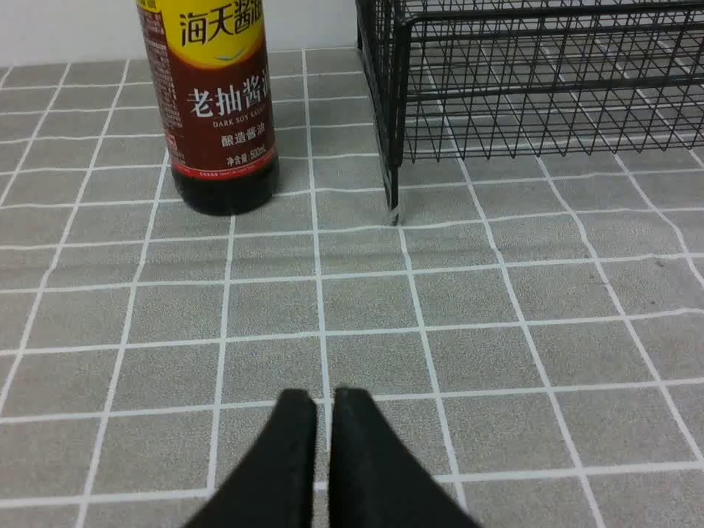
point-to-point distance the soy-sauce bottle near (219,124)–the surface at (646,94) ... 31.9 cm.
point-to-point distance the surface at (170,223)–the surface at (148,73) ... 20.7 cm.
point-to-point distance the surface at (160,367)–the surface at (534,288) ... 18.7 cm.
